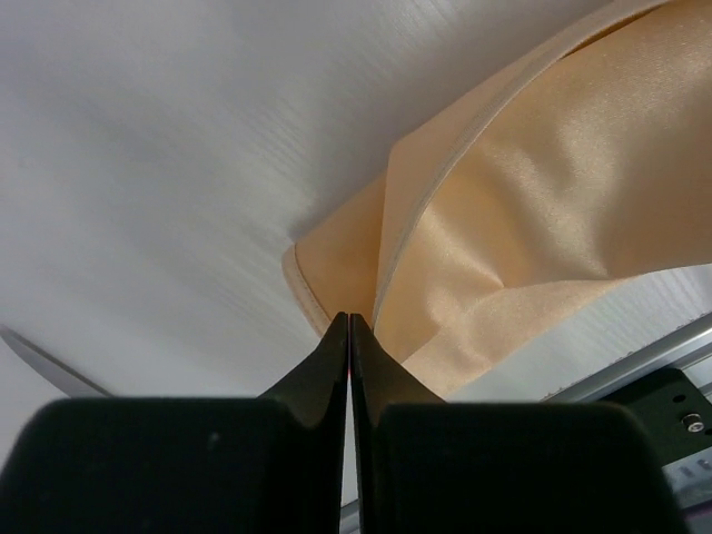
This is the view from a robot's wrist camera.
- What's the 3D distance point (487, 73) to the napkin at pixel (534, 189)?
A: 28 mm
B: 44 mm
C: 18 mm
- B
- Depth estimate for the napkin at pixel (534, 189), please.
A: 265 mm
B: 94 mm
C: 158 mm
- C
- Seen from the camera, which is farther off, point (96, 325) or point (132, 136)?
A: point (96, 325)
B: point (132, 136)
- A
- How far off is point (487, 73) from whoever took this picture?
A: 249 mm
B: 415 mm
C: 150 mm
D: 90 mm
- C
